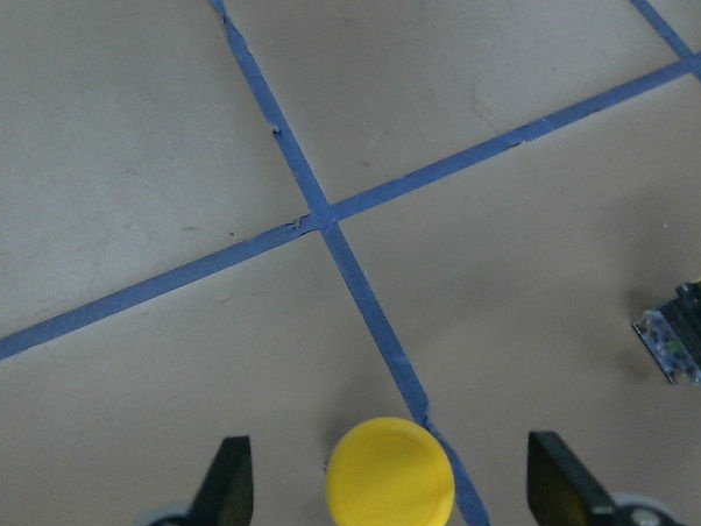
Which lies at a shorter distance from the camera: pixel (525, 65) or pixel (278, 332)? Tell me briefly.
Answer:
Comparing how far pixel (525, 65) and pixel (278, 332) are from the camera, the nearer is pixel (278, 332).
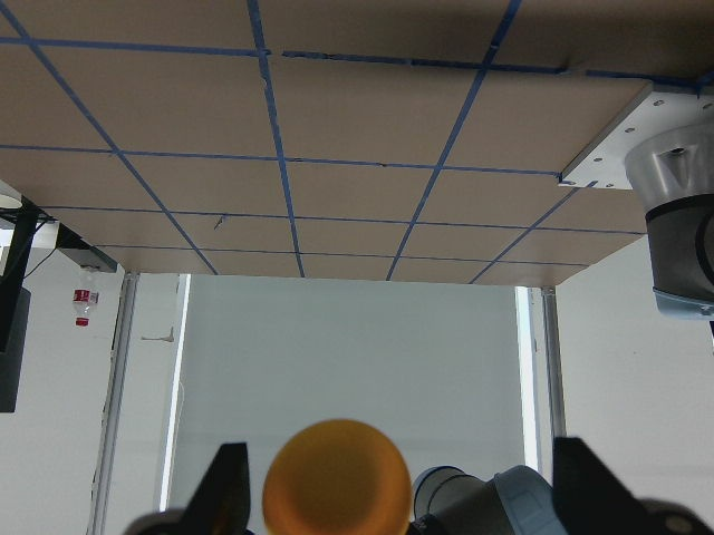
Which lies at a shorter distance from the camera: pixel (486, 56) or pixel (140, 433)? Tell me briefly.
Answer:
Comparing how far pixel (486, 56) and pixel (140, 433) are from the camera, the nearer is pixel (486, 56).
